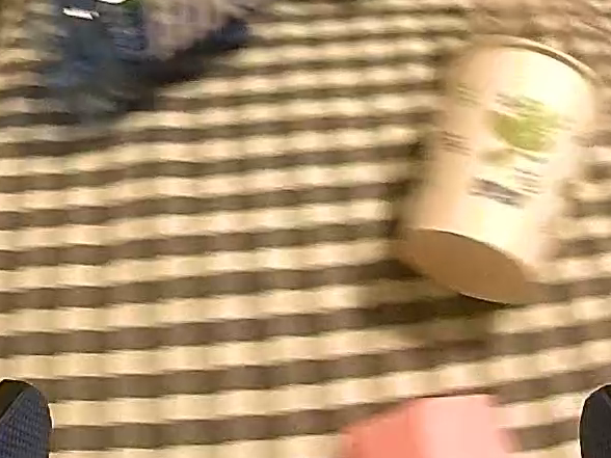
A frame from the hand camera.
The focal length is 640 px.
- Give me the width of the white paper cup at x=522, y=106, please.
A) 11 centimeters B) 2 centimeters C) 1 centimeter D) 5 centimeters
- D
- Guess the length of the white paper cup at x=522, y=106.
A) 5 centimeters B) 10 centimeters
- B
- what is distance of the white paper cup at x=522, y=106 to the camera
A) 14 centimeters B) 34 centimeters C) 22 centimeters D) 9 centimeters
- C
